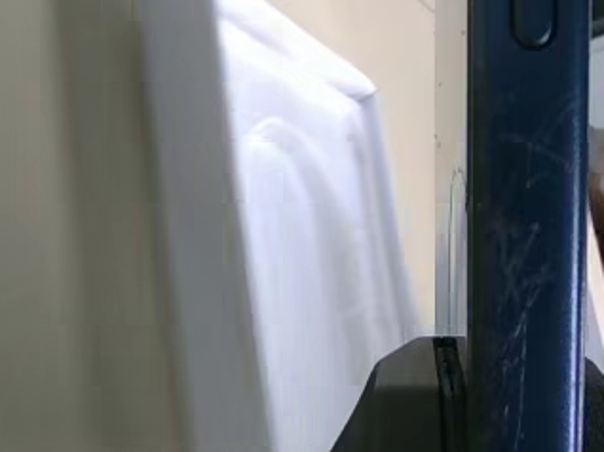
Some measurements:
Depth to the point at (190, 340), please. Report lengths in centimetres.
17.5 centimetres.
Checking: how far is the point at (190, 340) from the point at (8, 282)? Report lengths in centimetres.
4.6 centimetres.
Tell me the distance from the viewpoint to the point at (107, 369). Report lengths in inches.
6.0 inches.
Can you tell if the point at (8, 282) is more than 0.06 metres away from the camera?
Yes.
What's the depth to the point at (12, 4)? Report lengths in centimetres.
16.1 centimetres.
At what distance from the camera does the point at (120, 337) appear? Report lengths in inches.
6.2 inches.
